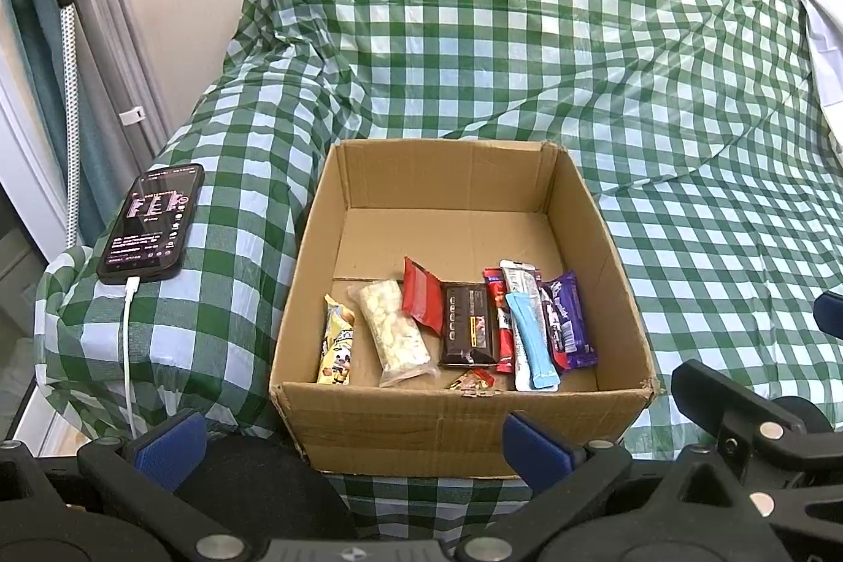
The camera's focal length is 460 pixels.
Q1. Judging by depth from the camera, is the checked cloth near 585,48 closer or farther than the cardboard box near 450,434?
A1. farther

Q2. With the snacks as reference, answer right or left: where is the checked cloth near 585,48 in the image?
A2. right

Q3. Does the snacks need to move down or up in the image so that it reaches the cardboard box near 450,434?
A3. down

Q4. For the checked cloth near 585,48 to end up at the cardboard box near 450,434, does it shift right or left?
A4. left

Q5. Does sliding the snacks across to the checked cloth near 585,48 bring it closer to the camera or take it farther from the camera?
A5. farther

